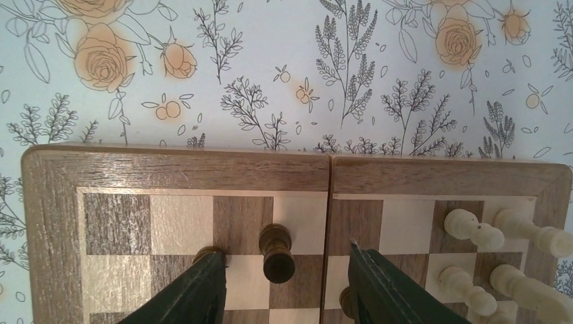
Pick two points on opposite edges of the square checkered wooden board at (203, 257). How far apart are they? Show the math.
Actual size ≈ 12.0 cm
Edges: (81, 256), (322, 259)
Size in the image = sqrt((322 - 81)^2 + (259 - 256)^2) = 241 px
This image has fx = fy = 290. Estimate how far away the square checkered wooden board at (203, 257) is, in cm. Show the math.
Depth = focal length * actual size / size in the image = 290 * 12.0 / 241 = 14.4 cm
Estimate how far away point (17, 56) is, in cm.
14.6
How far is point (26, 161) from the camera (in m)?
0.132
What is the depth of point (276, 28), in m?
0.159
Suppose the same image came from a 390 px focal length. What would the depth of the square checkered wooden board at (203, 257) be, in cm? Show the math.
Depth = focal length * actual size / size in the image = 390 * 12.0 / 241 = 19.4 cm
